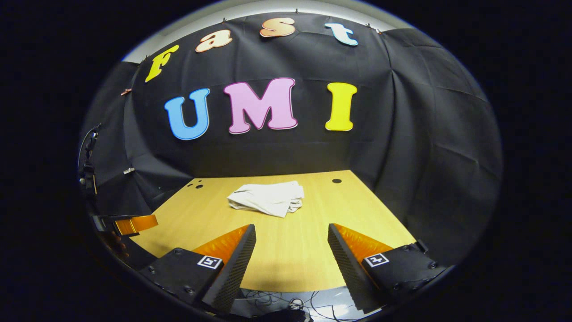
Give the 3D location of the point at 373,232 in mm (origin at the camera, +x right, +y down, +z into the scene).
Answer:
(292, 258, 365)

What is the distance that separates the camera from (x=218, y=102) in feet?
2.04

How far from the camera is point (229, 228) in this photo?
45.3 centimetres

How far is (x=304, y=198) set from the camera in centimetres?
63.4

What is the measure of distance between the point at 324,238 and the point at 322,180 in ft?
1.41

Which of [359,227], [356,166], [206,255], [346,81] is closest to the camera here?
[206,255]

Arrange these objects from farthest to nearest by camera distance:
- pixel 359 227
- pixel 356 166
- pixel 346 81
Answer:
pixel 356 166 > pixel 346 81 > pixel 359 227

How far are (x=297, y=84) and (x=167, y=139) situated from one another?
91.1cm

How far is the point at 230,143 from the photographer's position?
0.75 metres

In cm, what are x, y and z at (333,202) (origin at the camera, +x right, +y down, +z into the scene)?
(20.1, 18.6, 58.1)

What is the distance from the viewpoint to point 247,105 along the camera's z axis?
650 mm

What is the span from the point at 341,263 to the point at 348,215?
1.515 ft

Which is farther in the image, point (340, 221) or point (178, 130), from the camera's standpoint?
point (178, 130)

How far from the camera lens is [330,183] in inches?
29.35

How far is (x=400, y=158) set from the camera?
0.63 meters

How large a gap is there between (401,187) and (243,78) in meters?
1.10

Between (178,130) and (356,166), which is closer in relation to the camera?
(178,130)

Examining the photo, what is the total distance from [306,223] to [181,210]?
59.1cm

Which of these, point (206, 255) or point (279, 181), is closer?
point (206, 255)

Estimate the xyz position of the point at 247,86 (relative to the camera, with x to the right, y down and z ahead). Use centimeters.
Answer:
(-20.0, -44.4, 60.5)

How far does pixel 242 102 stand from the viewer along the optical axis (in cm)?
64.0

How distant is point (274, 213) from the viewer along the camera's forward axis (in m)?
0.53

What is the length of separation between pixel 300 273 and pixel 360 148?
0.80 m
